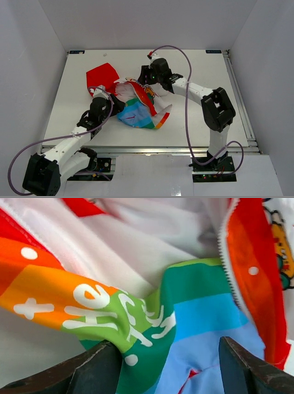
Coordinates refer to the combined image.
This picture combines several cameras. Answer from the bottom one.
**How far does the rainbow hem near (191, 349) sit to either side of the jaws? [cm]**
I'd say 1.7 cm right.

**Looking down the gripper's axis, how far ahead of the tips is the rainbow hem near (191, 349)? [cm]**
Close to 4.4 cm.

